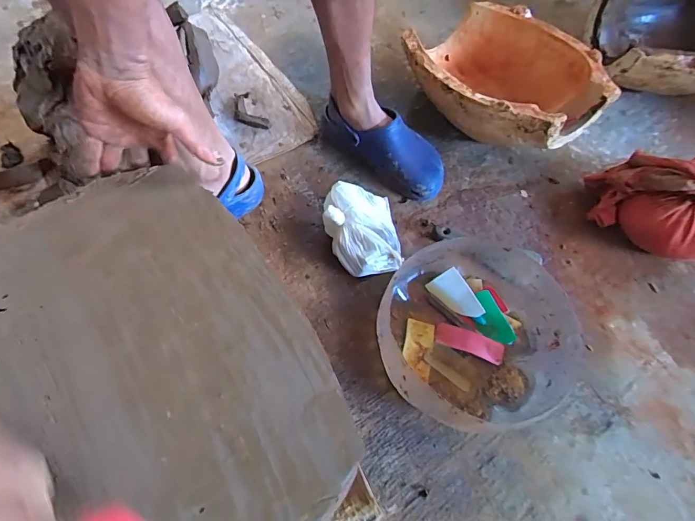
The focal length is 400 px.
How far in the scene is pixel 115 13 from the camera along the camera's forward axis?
12.50 inches

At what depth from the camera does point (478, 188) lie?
763 mm

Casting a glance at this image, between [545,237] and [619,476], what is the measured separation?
0.360m

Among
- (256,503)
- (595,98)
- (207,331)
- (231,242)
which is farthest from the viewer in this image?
(595,98)

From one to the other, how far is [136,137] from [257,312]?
0.800 ft

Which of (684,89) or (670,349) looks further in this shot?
(684,89)

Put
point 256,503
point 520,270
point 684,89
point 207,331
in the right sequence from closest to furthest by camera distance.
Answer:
point 256,503 < point 207,331 < point 520,270 < point 684,89

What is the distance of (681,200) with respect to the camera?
647 millimetres

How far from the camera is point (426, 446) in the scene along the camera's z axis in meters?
0.562

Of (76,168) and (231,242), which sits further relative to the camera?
(76,168)

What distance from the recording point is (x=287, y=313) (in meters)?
0.403

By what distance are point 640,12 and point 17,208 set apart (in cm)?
123.0

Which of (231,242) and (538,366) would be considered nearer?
(231,242)

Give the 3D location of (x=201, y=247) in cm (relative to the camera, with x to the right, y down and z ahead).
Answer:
(-15.4, -1.4, 41.6)

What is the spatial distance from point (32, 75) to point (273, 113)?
395 mm

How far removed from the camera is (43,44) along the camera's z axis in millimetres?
557

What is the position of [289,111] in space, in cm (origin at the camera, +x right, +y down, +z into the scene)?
(-11.9, -29.9, 80.6)

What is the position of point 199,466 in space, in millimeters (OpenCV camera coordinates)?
(-126, 174, 335)

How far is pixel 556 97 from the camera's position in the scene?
0.763 metres

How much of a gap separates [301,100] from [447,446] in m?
0.677

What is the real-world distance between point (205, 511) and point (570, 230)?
2.243 feet

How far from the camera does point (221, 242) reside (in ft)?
1.387

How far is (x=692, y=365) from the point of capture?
0.630 metres
